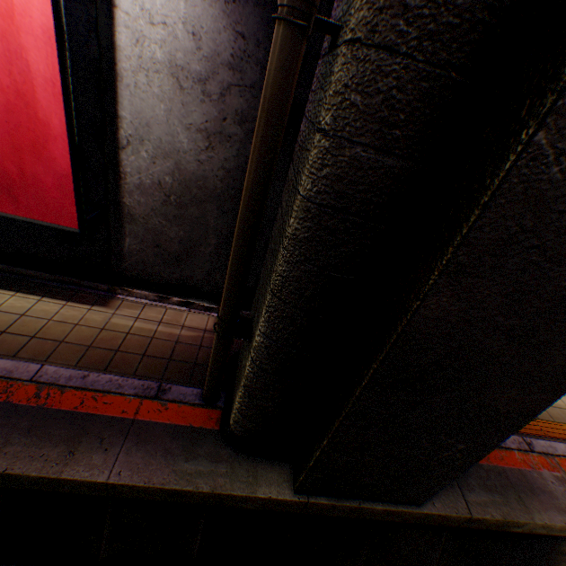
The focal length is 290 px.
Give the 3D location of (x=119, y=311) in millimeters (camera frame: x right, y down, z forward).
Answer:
(-2550, 435, 4448)

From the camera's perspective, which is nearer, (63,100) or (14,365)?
(63,100)

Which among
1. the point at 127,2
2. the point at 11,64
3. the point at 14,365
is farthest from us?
the point at 14,365

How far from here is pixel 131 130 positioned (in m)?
3.53

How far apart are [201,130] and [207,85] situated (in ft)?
1.59

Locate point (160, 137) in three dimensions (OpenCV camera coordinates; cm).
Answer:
(-154, -183, 358)

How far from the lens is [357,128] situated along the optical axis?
154 centimetres

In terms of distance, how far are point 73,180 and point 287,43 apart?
9.31 feet

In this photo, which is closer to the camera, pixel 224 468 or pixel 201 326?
pixel 224 468

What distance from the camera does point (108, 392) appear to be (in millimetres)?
3419

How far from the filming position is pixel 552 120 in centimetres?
116

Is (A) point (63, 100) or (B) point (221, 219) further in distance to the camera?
(B) point (221, 219)

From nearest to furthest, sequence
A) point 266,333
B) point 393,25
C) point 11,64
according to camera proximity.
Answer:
point 393,25, point 266,333, point 11,64

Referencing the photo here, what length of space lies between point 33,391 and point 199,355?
1.86m

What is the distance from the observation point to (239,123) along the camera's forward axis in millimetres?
3536

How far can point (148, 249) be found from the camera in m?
4.44

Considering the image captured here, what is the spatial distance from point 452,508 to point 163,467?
331 cm

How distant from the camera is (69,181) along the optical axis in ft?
10.5

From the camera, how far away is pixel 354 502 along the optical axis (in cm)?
316

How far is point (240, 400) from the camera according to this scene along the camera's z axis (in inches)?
119

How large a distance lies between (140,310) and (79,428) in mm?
1904

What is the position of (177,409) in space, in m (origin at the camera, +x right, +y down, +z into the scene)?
(-1.28, 1.52, 3.47)

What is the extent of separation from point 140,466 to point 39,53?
13.2 feet
